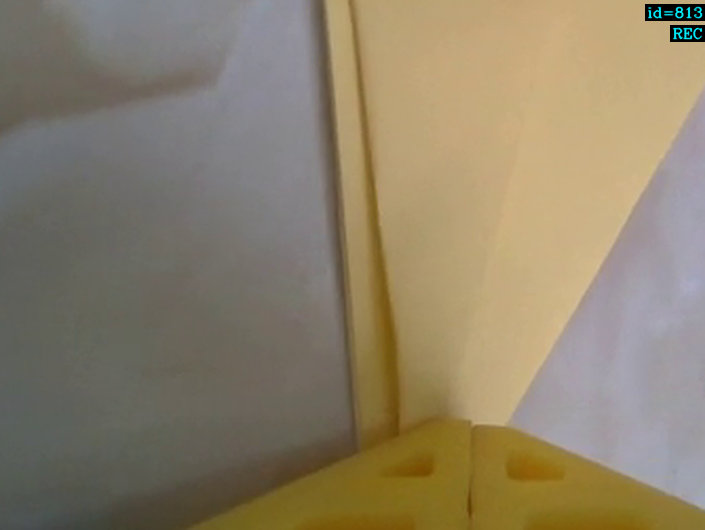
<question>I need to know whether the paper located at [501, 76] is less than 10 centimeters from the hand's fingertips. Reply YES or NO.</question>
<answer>YES.</answer>
